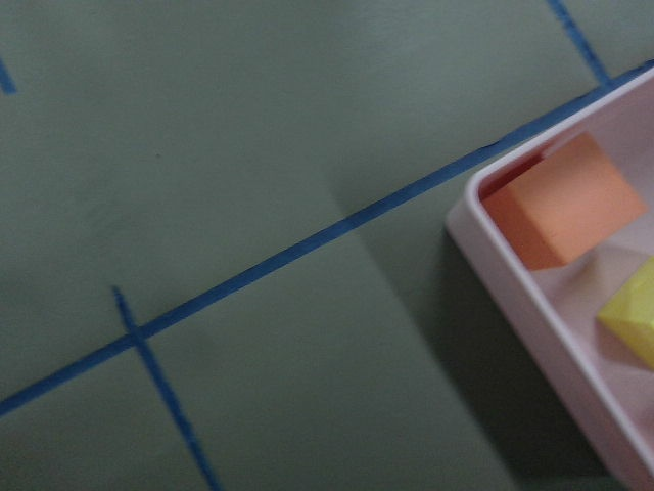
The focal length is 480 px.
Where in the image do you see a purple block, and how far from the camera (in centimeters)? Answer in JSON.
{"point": null, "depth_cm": null}
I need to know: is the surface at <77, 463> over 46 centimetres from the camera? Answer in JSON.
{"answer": false}
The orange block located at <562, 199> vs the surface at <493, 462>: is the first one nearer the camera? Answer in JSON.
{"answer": true}
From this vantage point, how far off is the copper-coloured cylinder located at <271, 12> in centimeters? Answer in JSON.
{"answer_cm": null}
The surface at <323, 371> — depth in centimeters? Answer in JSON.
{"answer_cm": 34.0}
